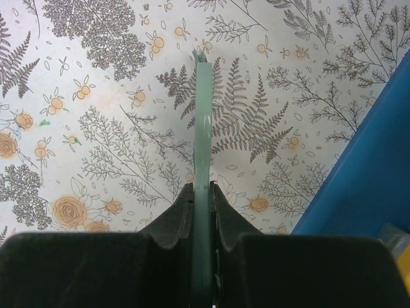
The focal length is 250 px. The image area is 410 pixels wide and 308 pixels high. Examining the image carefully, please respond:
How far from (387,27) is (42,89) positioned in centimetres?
37.5

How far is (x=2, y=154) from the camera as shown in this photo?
291 millimetres

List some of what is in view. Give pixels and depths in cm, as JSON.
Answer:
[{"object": "brush", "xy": [203, 115], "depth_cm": 15.2}]

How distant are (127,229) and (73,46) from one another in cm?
21.6

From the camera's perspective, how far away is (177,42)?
10.43 inches

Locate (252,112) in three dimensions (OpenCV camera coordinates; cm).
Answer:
(5.2, -4.9, 27.7)

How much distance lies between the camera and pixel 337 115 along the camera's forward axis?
277 mm

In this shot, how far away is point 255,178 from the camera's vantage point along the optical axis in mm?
291

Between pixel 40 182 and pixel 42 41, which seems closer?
pixel 42 41

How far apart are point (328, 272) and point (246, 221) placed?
0.059 m

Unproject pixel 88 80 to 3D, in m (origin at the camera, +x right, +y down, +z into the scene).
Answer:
(-0.128, -0.083, 0.274)

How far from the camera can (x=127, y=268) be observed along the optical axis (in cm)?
3.1

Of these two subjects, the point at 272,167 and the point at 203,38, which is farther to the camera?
the point at 272,167

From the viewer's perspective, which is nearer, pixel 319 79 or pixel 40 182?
pixel 319 79

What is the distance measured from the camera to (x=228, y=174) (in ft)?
0.954

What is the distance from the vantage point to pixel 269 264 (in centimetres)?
3.1

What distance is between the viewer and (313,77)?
269 millimetres

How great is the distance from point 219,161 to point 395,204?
8.09 inches
